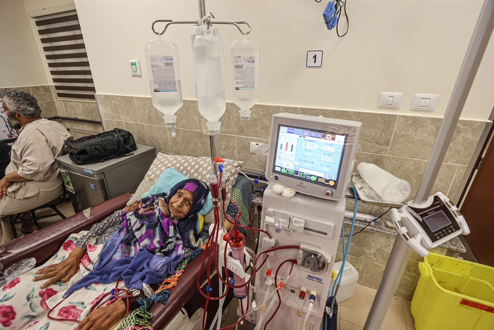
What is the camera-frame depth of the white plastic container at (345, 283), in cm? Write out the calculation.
Edges: (346, 260), (338, 303)
True size parallel to the image plane ~ 29.6 cm
Apparent size = sqrt((346 - 338)**2 + (303 - 260)**2) = 44 px
Focal length ~ 230 px
Depth = focal length * true size / apparent size = 230 * 29.6 / 44 = 154.7 cm
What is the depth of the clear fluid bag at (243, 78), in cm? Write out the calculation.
Edges: (245, 38), (245, 119)
True size parallel to the image plane ~ 33.4 cm
Apparent size = 119 - 38 = 81 px
Depth = focal length * true size / apparent size = 230 * 33.4 / 81 = 94.8 cm
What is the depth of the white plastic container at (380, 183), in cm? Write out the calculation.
Edges: (357, 168), (409, 195)
True size parallel to the image plane ~ 23.8 cm
Apparent size = sqrt((409 - 357)**2 + (195 - 168)**2) = 59 px
Depth = focal length * true size / apparent size = 230 * 23.8 / 59 = 92.8 cm
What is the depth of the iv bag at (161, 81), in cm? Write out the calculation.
Edges: (162, 39), (173, 136)
True size parallel to the image plane ~ 39.0 cm
Apparent size = sqrt((173 - 162)**2 + (136 - 39)**2) = 98 px
Depth = focal length * true size / apparent size = 230 * 39.0 / 98 = 91.5 cm
